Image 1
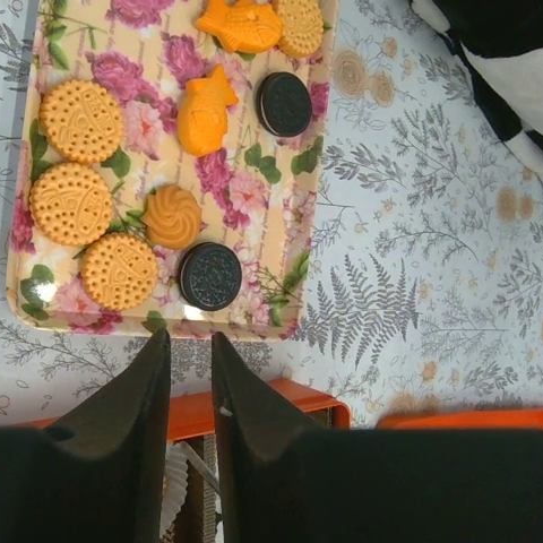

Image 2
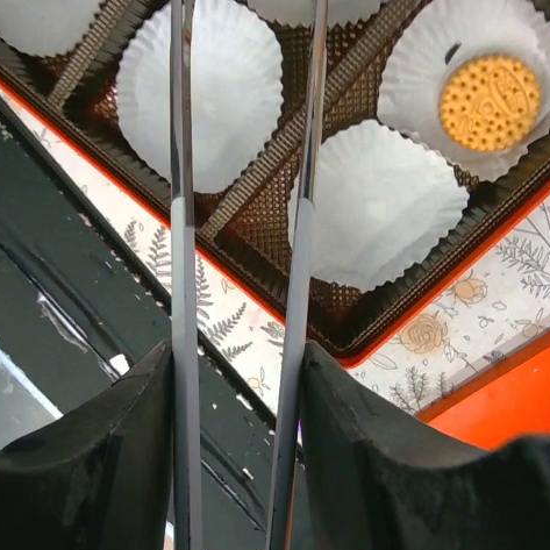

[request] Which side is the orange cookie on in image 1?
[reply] left
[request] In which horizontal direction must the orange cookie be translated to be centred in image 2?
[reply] left
